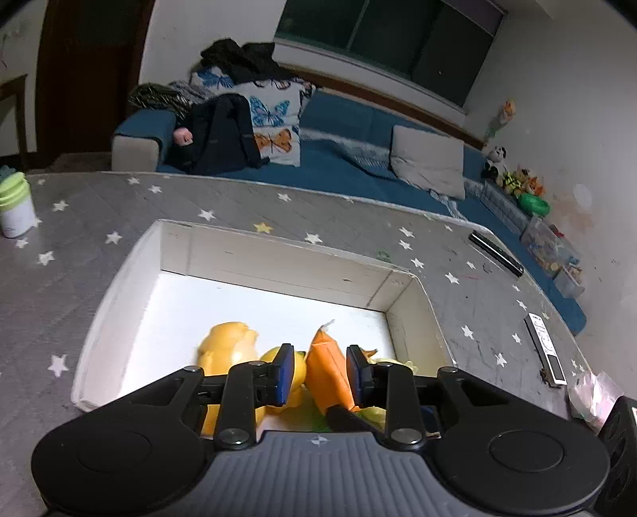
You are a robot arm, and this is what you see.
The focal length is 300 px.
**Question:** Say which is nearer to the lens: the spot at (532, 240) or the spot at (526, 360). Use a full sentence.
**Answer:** Measured from the camera, the closer of the spot at (532, 240) and the spot at (526, 360) is the spot at (526, 360).

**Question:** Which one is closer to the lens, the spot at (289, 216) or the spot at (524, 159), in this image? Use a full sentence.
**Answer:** Of the spot at (289, 216) and the spot at (524, 159), the camera is closer to the spot at (289, 216).

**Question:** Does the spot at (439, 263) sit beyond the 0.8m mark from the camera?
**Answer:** no

